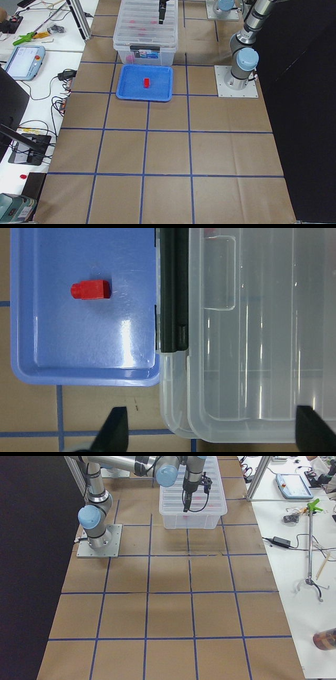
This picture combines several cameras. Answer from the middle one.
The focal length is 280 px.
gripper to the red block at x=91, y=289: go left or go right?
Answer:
left
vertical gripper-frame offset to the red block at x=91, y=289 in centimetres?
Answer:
up 6.0 centimeters
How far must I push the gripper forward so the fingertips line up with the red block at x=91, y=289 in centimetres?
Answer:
about 30.4 centimeters
